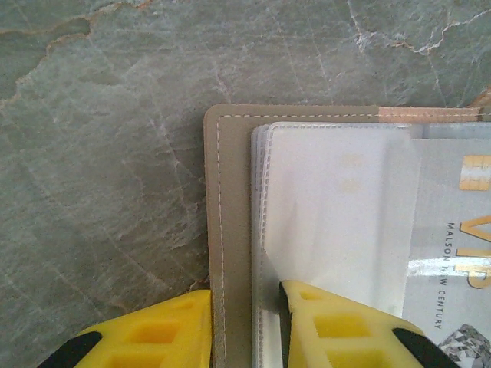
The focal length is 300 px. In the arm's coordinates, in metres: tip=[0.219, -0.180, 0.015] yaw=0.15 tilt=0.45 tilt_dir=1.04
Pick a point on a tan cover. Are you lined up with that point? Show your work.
Tan cover: at (229, 123)
Where the gripper would land: (244, 294)
Gap right in the image ≈ -0.003 m
Gap up in the image ≈ 0.053 m
Image right, in the arm's axes = (cos(yaw), sin(yaw)) = (cos(0.15), sin(0.15)) = (0.989, 0.149)
Image up, in the arm's axes = (-sin(yaw), cos(yaw)) = (-0.149, 0.989)
Move = gap right × image right + gap up × image up = -0.003 × (0.989, 0.149) + 0.053 × (-0.149, 0.989) = (-0.011, 0.052) m
Goal = tip + move = (0.219, -0.180) + (-0.011, 0.052) = (0.208, -0.128) m
Distance to move = √((-0.011)² + 0.052²) = 0.053 m
Lined up (within 0.02 m)? 0.053 ≥ 0.02, so no
